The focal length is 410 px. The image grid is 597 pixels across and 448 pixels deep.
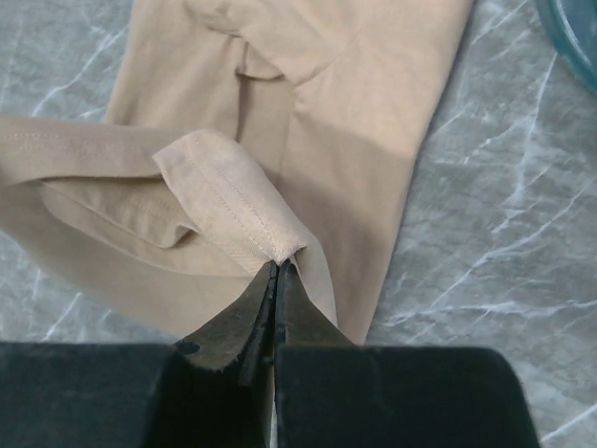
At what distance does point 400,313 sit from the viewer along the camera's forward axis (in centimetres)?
27.1

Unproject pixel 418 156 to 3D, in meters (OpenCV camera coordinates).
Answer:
(0.077, -0.043, 0.264)

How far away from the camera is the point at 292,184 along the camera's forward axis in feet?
0.934

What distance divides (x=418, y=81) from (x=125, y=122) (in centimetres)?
22.0

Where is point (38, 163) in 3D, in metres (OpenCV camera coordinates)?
(-0.122, -0.028, 0.189)

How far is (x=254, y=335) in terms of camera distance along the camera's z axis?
8.3 cm

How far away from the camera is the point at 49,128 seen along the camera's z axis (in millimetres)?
193

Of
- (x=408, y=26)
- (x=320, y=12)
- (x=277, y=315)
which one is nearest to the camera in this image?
(x=277, y=315)

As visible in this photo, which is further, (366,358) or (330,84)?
(330,84)

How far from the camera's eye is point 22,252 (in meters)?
0.354

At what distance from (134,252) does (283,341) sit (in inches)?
6.34

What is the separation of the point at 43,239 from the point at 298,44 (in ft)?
0.634

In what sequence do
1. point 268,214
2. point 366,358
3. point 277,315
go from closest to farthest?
point 366,358, point 277,315, point 268,214

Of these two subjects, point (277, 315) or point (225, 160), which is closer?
point (277, 315)

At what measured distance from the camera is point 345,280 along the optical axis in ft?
0.898

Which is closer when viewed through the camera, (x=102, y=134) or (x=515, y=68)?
(x=102, y=134)

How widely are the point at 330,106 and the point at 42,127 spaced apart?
0.550 ft

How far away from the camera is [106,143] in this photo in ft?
0.639

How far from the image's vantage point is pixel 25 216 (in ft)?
0.715

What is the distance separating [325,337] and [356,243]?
196 mm

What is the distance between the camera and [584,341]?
9.61 inches

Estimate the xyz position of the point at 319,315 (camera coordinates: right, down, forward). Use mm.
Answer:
(5, 21, 94)

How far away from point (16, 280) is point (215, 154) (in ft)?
0.936
